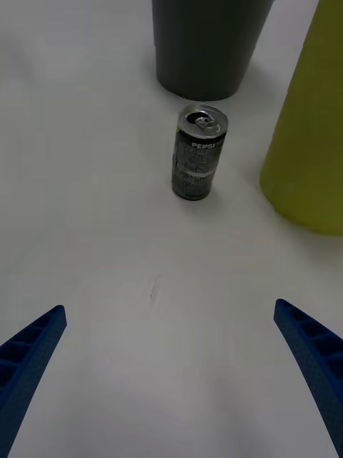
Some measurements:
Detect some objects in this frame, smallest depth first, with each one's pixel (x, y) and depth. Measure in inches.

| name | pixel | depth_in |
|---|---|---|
| yellow-green cup | [301, 174] | 11.6 |
| dark gray cup | [204, 49] | 15.6 |

